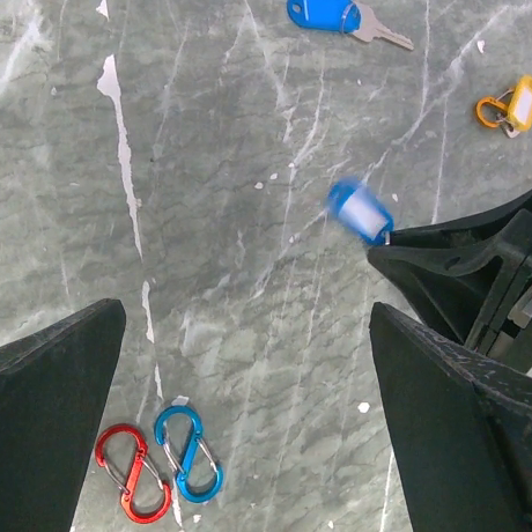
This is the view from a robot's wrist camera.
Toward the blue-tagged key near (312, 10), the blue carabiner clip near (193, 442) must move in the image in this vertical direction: up.
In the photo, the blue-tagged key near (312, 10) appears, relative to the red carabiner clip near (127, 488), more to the right.
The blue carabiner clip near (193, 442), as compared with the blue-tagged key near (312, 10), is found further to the left in the image.
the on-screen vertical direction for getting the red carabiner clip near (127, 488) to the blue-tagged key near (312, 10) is up
